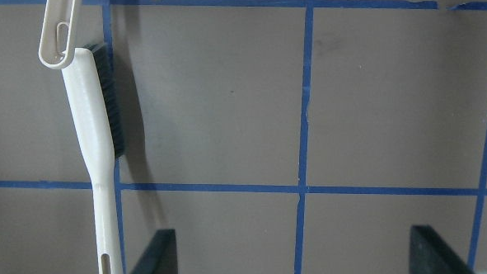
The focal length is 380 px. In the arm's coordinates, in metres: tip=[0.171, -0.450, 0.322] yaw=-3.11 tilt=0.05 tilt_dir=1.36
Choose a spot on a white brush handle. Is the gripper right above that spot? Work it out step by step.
White brush handle: pixel (81, 75)
Spot straight below the gripper: (276, 106)
Offset right in the picture: about -0.215 m
Offset up in the picture: about 0.047 m
Picture right, in the arm's axes = (cos(yaw), sin(yaw)) = (cos(-3.11), sin(-3.11)) = (-1.000, -0.032)
Picture up, in the arm's axes = (-sin(yaw), cos(yaw)) = (0.032, -1.000)
Move = offset right * picture right + offset up * picture up = -0.215 * (-1.000, -0.032) + 0.047 * (0.032, -1.000) = (0.217, -0.040) m
New position = tip + move = (0.171, -0.450) + (0.217, -0.040) = (0.388, -0.490) m
Distance to move = sqrt(0.217^2 + (-0.040)^2) = 0.221 m
Lined up (within 0.02 m)? 0.221 >= 0.02, so no
